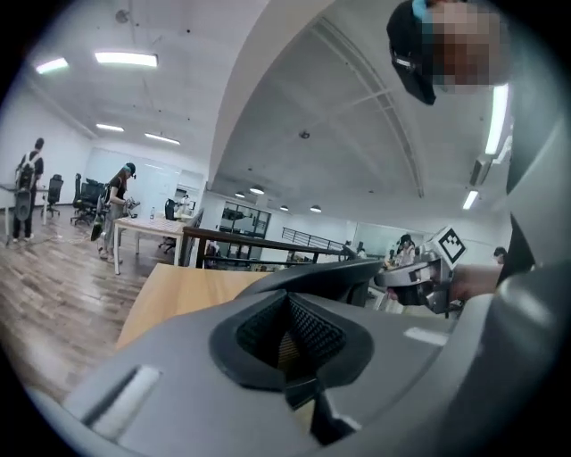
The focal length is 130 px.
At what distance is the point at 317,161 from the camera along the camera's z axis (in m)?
3.784

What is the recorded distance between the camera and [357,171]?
3734 millimetres

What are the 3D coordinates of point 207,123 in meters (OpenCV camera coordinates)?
(-2.398, -3.161, 3.180)

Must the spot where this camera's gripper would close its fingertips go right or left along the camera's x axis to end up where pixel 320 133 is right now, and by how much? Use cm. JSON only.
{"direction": "right", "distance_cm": 78.5}

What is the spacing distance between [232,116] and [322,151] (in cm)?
280.2

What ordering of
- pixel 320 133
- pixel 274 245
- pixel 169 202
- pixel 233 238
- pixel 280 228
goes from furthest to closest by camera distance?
pixel 280 228 → pixel 320 133 → pixel 169 202 → pixel 274 245 → pixel 233 238

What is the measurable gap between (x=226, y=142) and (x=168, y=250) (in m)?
2.564

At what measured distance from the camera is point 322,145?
3.040 metres

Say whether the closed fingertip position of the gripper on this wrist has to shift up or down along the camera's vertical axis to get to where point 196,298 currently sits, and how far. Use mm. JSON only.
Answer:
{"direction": "down", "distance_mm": 320}

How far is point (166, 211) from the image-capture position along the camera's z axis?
90.44 inches

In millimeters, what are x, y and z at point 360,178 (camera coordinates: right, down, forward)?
(2481, -1619, 3998)

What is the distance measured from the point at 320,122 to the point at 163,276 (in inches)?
131.96

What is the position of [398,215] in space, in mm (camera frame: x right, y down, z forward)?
(4496, -452, 4481)

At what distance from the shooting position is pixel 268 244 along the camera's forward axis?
1.492 m

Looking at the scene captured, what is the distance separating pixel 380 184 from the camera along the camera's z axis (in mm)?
3964

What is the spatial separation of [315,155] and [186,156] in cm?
453.6

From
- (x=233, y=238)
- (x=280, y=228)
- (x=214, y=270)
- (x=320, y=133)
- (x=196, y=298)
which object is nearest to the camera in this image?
(x=196, y=298)

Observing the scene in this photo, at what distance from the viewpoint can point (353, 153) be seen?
9.909 feet

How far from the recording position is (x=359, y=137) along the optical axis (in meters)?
2.436

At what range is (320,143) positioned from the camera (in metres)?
2.993

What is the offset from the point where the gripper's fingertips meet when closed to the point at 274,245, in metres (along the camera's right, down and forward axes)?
(-0.141, 0.155, 1.421)

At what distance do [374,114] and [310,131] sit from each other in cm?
139.8

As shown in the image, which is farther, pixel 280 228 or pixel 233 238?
pixel 280 228

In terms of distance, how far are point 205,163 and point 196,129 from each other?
1.277m

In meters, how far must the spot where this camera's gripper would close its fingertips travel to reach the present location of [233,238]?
1.210

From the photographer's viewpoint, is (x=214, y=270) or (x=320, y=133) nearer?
(x=214, y=270)
